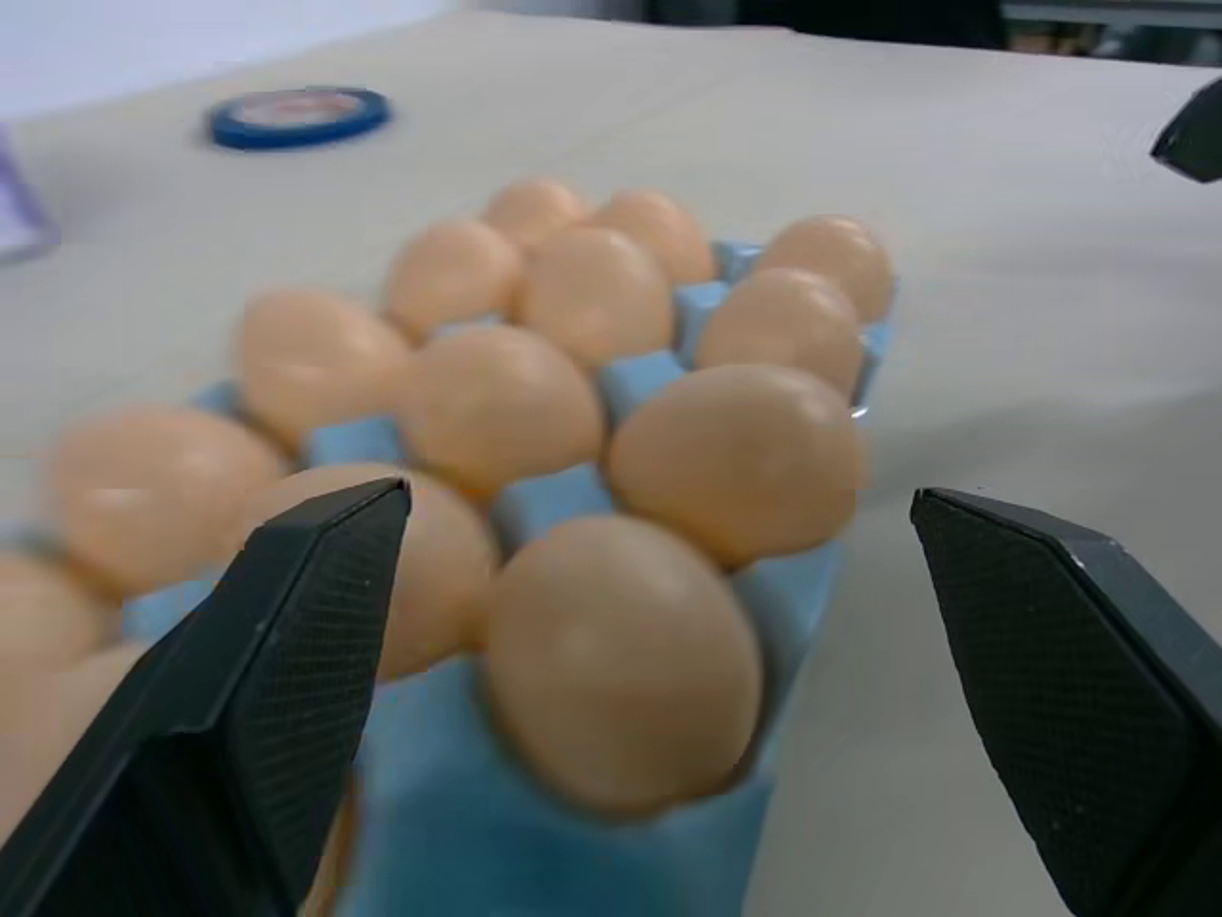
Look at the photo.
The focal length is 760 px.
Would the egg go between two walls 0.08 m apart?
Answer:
Yes
